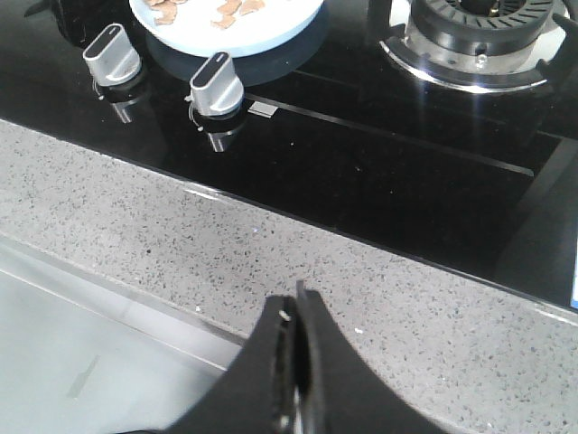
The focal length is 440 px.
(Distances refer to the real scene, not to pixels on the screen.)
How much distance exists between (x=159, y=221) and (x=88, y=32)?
0.728 ft

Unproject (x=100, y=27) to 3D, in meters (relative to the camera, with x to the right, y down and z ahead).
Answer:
(-0.173, -0.167, 0.420)

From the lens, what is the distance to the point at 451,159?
0.322 metres

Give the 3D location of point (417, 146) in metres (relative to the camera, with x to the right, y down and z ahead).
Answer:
(0.097, -0.045, 0.330)

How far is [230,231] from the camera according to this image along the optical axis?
1.013ft

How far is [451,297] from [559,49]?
8.92 inches

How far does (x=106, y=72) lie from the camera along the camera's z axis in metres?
0.356

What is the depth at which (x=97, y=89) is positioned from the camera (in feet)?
1.242

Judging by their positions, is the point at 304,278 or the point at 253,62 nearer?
the point at 304,278

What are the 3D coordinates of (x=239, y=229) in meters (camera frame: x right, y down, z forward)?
(-0.032, 0.016, 0.309)

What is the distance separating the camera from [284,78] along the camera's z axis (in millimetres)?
373

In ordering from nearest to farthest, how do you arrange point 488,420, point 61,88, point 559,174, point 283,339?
point 283,339 → point 488,420 → point 559,174 → point 61,88

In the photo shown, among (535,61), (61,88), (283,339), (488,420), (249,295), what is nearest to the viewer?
(283,339)

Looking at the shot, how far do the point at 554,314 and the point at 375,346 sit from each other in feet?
0.358

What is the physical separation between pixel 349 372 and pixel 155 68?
36.7 cm

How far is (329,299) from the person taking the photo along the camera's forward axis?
0.281 meters

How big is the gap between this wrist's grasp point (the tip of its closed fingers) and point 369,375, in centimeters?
4.2

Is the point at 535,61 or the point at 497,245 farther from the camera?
the point at 535,61

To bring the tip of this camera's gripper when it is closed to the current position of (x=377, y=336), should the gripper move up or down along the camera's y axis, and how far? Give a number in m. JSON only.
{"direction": "down", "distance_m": 0.046}

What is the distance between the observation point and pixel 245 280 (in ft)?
0.953

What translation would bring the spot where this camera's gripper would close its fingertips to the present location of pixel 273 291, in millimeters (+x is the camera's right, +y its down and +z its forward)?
(-11, 23, 169)

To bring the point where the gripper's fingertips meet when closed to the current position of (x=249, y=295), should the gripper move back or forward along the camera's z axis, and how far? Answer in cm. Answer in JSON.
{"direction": "forward", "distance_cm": 16.9}

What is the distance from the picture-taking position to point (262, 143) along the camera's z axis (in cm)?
34.1

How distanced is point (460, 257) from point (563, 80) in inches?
7.07

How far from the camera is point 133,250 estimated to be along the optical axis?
305 millimetres

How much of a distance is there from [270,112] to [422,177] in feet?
0.420
